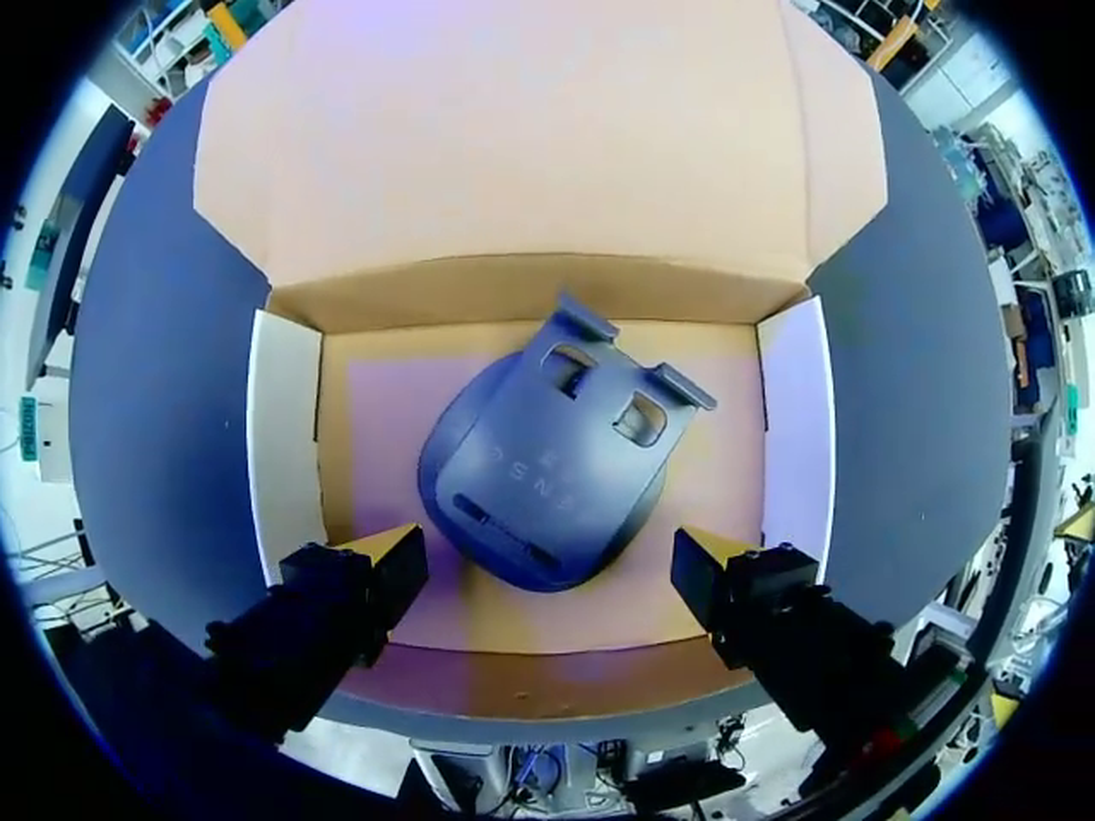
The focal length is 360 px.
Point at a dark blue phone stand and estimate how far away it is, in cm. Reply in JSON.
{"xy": [548, 464], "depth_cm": 10.5}
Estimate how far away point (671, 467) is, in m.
0.126
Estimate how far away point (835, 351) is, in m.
0.133
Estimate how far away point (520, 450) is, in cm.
10.5
